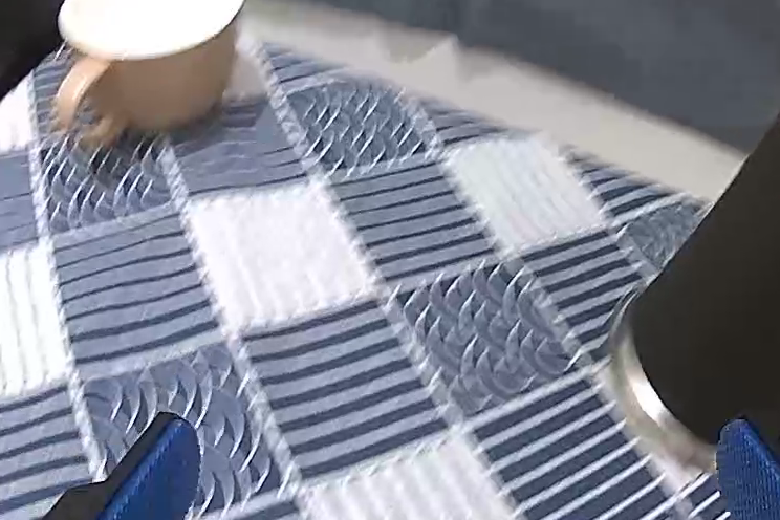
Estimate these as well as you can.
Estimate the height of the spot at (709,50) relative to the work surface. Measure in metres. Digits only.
0.074
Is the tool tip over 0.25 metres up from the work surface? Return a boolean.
False.
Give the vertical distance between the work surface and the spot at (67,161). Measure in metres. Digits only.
0.000
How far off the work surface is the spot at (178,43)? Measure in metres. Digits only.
0.063
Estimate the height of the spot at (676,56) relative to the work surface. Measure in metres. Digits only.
0.059
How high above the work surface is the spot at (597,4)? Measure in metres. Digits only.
0.072
